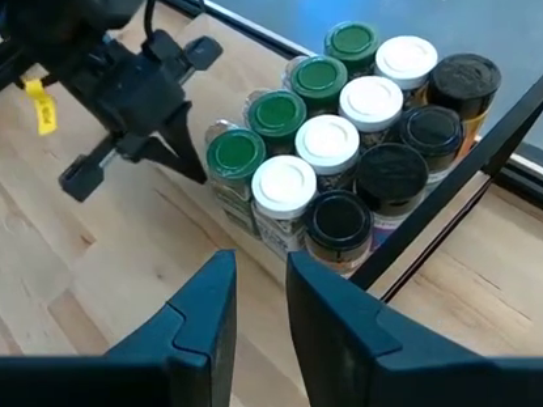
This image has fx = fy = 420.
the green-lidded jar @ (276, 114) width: 4.2 cm
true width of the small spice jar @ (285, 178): 3.5 cm
